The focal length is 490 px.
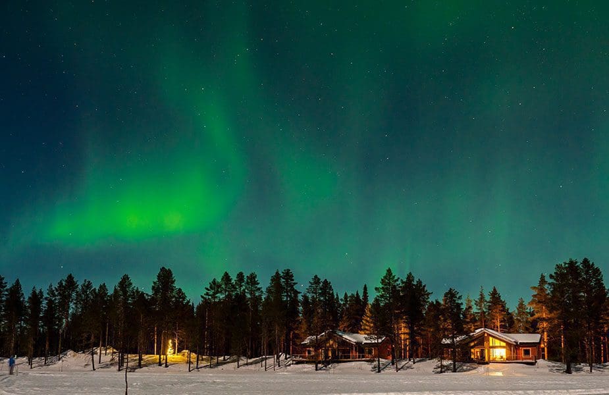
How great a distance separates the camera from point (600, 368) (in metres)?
64.5

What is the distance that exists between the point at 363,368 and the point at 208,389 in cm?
3938

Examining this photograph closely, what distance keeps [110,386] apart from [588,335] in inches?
2278

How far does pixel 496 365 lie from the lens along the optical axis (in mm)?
73750

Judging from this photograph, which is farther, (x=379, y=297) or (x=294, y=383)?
(x=379, y=297)

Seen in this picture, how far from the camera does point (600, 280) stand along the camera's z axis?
67.4 m

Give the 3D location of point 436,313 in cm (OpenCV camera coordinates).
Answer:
(2078, 1825, 7731)

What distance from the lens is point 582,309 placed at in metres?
63.8

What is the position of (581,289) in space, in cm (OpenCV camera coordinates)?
(3602, 1202, 6397)

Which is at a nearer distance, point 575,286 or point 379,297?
point 575,286

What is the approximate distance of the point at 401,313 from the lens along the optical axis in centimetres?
7656

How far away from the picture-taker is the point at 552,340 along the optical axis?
70.5 m

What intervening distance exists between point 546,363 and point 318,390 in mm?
48218

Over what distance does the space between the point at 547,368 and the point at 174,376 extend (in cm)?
4926

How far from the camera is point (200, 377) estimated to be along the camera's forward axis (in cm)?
5734

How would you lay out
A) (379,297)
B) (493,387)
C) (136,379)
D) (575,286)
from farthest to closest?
(379,297)
(575,286)
(136,379)
(493,387)

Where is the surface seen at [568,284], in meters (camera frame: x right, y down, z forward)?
(34.13, 11.19, 63.62)

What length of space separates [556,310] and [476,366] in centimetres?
1523

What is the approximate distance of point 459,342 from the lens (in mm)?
79375

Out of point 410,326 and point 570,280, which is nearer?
point 570,280

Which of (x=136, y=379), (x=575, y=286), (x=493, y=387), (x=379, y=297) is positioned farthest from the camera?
(x=379, y=297)

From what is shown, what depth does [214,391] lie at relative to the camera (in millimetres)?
39281

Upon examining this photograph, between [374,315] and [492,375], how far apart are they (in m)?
20.1
